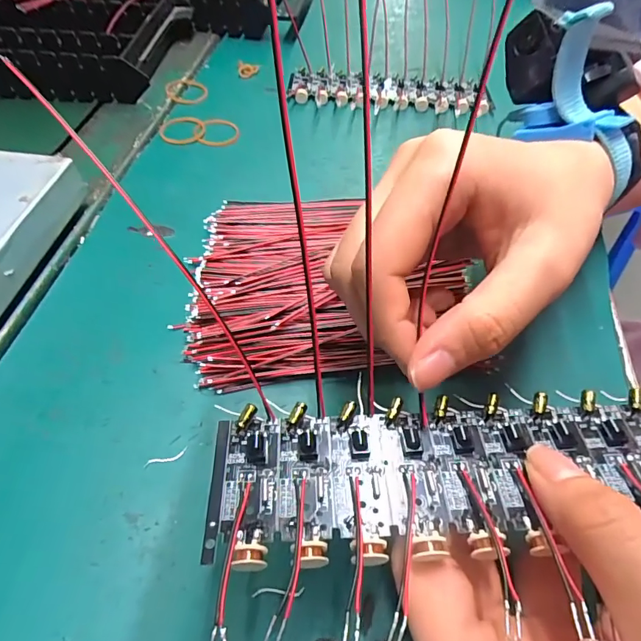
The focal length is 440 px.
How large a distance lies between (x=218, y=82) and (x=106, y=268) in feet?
0.675

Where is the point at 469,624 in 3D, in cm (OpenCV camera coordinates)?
(3.5, 7.1, 10.4)

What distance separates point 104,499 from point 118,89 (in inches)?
11.48

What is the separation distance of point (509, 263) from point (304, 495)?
0.093 m

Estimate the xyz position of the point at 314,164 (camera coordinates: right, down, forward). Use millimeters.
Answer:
(-4, -107, 304)

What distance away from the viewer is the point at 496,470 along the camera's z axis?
0.131m

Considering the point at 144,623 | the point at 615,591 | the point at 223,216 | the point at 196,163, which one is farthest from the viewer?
the point at 196,163

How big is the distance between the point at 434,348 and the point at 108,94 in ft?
1.070

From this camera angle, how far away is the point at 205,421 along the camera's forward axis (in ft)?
0.626

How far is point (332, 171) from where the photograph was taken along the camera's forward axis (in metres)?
0.301

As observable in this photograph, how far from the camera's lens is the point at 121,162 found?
0.291 m

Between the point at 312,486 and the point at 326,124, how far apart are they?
28.8cm

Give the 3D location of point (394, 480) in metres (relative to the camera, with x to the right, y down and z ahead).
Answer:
(0.022, 0.047, 0.129)

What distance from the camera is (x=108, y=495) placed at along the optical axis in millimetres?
171

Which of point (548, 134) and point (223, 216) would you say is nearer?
point (548, 134)

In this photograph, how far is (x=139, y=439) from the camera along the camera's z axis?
0.185 m

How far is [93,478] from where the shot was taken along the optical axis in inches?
6.87

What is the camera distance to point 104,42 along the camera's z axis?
1.089ft

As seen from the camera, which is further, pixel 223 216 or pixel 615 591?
pixel 223 216

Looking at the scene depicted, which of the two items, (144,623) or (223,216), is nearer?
(144,623)

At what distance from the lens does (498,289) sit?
0.436 ft

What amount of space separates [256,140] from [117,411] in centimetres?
21.5

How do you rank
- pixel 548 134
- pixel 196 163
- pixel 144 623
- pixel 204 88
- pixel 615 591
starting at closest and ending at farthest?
pixel 615 591 < pixel 144 623 < pixel 548 134 < pixel 196 163 < pixel 204 88
